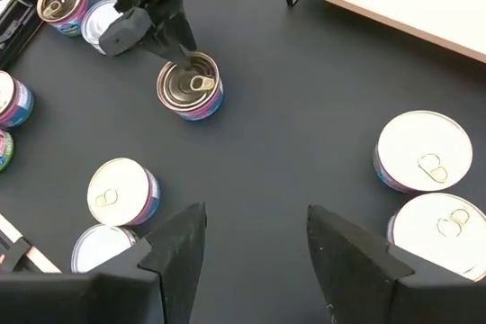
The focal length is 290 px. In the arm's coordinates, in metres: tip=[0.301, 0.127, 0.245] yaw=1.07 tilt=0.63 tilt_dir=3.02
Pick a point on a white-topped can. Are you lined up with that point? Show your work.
White-topped can: pixel (440, 228)
Where the gripper would land if lowered straight down: (296, 224)
Error right in the picture ≈ 0.139 m
Error up in the picture ≈ -0.005 m
Picture right, in the arm's axes = (cos(yaw), sin(yaw)) = (cos(1.07), sin(1.07)) = (0.480, 0.877)
Picture up, in the arm's axes = (-sin(yaw), cos(yaw)) = (-0.877, 0.480)
Move = error right × picture right + error up × picture up = 0.139 × (0.480, 0.877) + (-0.005) × (-0.877, 0.480) = (0.071, 0.120) m
Goal = tip + move = (0.301, 0.127) + (0.071, 0.120) = (0.372, 0.247) m
Distance to move = √(0.071² + 0.120²) = 0.139 m
Lined up (within 0.02 m)? 0.139 ≥ 0.02, so no
